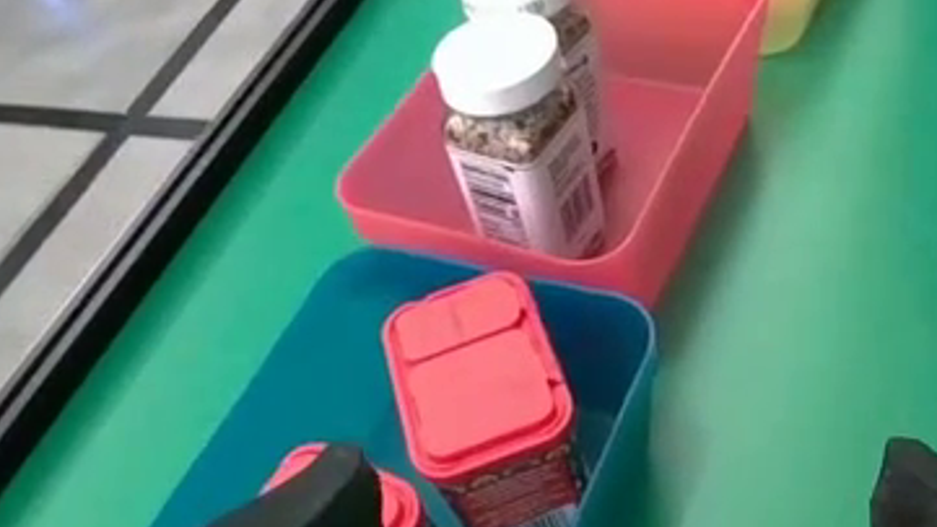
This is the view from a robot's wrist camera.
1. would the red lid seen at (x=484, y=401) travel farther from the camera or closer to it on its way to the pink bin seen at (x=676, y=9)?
Farther.
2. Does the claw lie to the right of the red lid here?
Yes.
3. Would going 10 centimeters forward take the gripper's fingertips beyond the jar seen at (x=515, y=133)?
No.
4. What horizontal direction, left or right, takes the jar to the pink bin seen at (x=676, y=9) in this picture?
Right.
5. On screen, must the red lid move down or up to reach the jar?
Up.
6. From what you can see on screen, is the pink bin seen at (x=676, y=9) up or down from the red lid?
Up.
